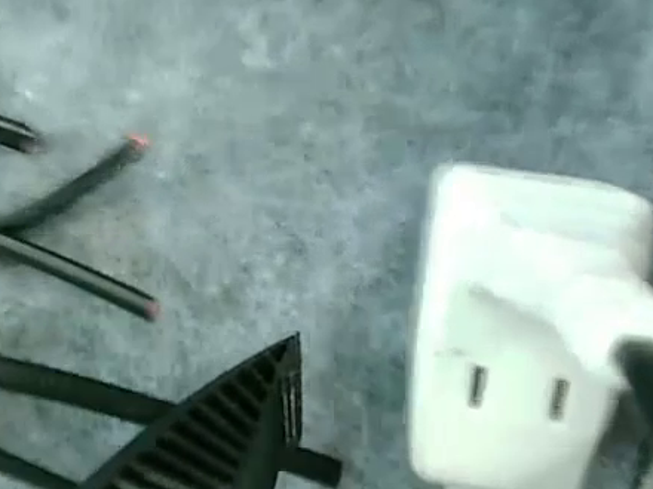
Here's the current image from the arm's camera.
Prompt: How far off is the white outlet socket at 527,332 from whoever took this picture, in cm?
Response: It's 10.0 centimetres away.

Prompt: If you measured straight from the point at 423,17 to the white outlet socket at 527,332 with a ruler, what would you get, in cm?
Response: It's about 5.3 centimetres.

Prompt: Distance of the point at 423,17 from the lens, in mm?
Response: 109 millimetres, roughly.

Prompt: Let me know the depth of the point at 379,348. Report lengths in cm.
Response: The point at 379,348 sits about 12.1 centimetres away.

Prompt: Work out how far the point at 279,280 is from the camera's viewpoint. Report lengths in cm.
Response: Depth: 12.2 centimetres.

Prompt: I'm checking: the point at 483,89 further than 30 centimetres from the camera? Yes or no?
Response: No.

